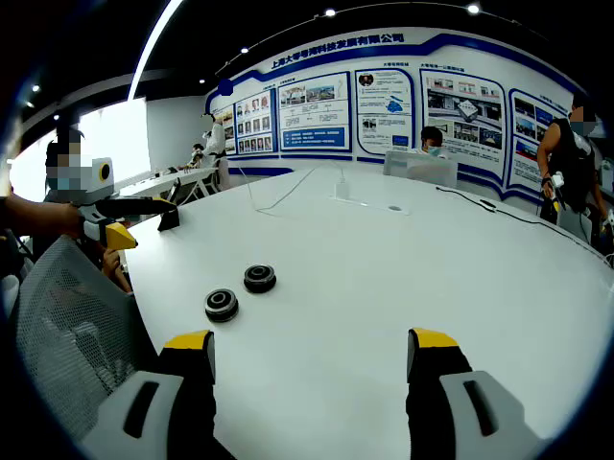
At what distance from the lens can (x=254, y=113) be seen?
2.774 meters

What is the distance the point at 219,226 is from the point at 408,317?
0.440 meters

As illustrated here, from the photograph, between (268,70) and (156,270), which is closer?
(156,270)

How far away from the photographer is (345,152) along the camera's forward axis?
2292 mm

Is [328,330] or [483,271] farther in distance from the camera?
[483,271]

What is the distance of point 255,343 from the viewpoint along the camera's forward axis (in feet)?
0.596

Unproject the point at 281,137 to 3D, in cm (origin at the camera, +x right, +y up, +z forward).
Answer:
(-43.5, 147.5, 271.9)

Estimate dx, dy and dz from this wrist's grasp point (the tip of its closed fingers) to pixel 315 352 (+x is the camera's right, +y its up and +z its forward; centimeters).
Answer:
(0.0, -4.9, 4.8)

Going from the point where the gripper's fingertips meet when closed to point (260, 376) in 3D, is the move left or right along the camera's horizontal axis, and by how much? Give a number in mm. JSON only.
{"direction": "left", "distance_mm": 50}

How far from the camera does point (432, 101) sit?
55.65 inches

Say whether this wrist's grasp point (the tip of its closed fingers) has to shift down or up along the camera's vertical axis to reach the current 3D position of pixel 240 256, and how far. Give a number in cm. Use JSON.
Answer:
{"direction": "up", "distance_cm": 2.9}

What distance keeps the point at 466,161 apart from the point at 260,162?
2.979 meters

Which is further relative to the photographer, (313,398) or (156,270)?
(156,270)

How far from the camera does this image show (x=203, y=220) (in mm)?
503

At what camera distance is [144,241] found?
1.294 ft

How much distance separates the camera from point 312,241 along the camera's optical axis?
0.379 m

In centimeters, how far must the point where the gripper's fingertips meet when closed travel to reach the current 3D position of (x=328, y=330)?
8.2

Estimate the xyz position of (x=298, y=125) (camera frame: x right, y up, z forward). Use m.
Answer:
(-0.166, 1.532, 2.463)

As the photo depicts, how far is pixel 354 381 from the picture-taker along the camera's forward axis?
0.141 m

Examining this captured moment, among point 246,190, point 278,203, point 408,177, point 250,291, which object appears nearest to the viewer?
point 250,291

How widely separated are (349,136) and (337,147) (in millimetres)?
221

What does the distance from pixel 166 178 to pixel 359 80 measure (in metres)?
2.411

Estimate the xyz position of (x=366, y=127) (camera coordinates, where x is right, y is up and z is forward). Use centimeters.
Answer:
(62.0, 123.6, 199.4)

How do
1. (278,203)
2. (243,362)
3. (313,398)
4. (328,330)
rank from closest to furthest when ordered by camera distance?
(313,398) → (243,362) → (328,330) → (278,203)

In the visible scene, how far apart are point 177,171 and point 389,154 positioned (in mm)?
2681

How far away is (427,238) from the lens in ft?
1.229

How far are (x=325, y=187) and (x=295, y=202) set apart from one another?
0.225 metres
